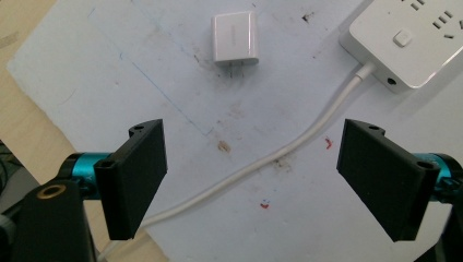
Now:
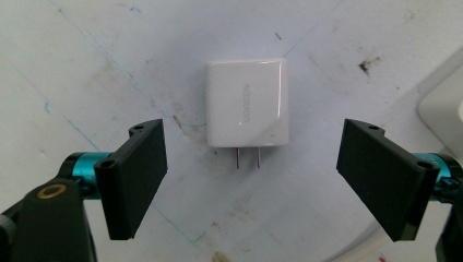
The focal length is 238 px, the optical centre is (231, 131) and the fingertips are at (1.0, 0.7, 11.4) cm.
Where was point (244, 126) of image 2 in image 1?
[232, 48]
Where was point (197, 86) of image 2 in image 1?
[208, 37]
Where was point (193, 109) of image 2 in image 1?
[206, 50]
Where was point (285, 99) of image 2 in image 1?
[253, 32]
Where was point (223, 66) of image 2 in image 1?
[220, 17]
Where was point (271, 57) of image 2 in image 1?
[245, 11]
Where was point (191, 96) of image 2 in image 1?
[205, 43]
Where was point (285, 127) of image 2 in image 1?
[255, 47]
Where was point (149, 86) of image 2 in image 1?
[180, 39]
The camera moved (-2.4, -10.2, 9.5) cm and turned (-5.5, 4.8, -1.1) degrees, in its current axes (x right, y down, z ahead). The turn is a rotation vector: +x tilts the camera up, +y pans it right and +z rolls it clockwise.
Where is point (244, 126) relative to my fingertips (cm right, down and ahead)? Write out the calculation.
Same point in image 1: (232, 48)
Lens distortion: small
With the camera's turn undone = (232, 48) rotated by (5.5, -4.8, 1.1) degrees = (214, 21)
Disparity in y = 21 − 126 = -105 px
Pixels from centre = 21 − 131 = -110 px
Depth = (focal length × move down − pixels from centre × move ahead) / disparity = (238 × (-10.2) − (-110) × 9.5) / (-105) = (-2427.6 − (-1045)) / (-105) = -1382.6 / (-105) = 13.2 cm
Right of the camera = (x − centre x) × depth / focal length = (244 − 231) × 13.2 / 238 = 0.7 cm
Down from the camera = (y − centre y) × depth / focal length = (126 − 131) × 13.2 / 238 = -0.3 cm
From the fingertips = (right, down, depth) − fingertips = (0.7, -0.3, 13.2) − (1.0, 0.7, 11.4) = (-0.3, -1.0, 1.8) cm
If I closed now, would that point be between the fingertips? no
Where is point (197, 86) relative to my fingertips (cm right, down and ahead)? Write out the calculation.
Same point in image 1: (208, 37)
Lens distortion: small
With the camera's turn undone = (208, 37) rotated by (5.5, -4.8, 1.1) degrees = (188, 7)
Disparity in y = 7 − 86 = -79 px
Pixels from centre = 7 − 131 = -124 px
Depth = (focal length × move down − pixels from centre × move ahead) / disparity = (238 × (-10.2) − (-124) × 9.5) / (-79) = (-2427.6 − (-1178)) / (-79) = -1249.6 / (-79) = 15.8 cm
Right of the camera = (x − centre x) × depth / focal length = (197 − 231) × 15.8 / 238 = -2.3 cm
Down from the camera = (y − centre y) × depth / focal length = (86 − 131) × 15.8 / 238 = -3.0 cm
From the fingertips = (right, down, depth) − fingertips = (-2.3, -3.0, 15.8) − (1.0, 0.7, 11.4) = (-3.3, -3.7, 4.4) cm
If I closed now, would that point be between the fingertips? no
